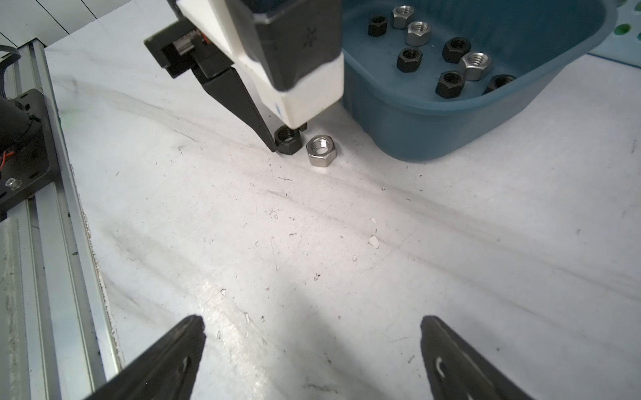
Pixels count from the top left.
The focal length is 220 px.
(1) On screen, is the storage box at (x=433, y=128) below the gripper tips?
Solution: no
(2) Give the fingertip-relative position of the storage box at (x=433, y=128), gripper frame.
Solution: 0.076 m to the right; 0.063 m up; 0.085 m forward
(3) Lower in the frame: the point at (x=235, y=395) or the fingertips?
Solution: the point at (x=235, y=395)
